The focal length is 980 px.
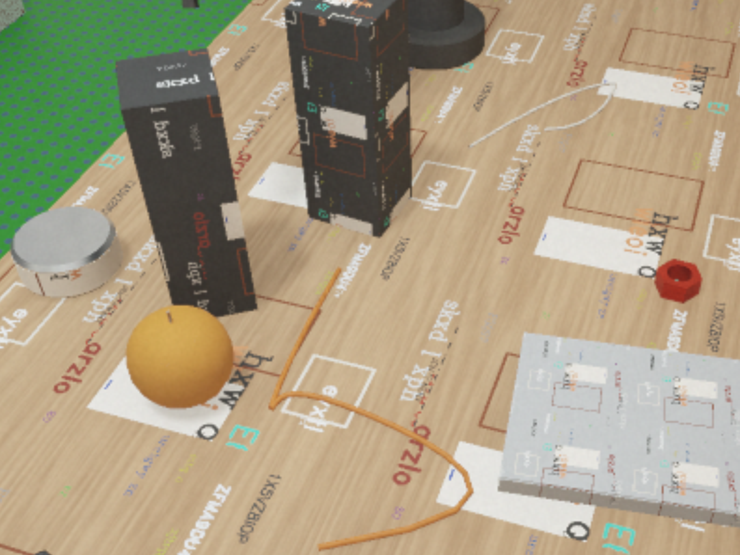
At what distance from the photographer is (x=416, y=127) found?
0.989 metres

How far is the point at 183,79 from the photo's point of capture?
2.246ft

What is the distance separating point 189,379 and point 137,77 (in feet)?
0.686

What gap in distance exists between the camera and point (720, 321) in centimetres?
76.5

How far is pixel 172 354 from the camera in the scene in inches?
26.70

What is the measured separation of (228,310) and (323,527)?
223mm

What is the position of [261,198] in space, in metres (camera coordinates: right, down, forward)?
(-0.099, -0.072, 0.912)

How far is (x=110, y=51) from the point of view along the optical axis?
104.87 inches

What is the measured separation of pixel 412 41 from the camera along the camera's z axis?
105.2 cm

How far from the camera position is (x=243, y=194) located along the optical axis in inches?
36.13

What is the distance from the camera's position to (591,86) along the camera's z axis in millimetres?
1028

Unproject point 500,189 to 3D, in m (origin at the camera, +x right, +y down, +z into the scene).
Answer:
(0.121, -0.082, 0.907)

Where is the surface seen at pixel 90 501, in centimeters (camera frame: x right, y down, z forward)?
(-18.9, 15.2, 66.5)

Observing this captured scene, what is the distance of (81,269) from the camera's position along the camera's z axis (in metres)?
0.803
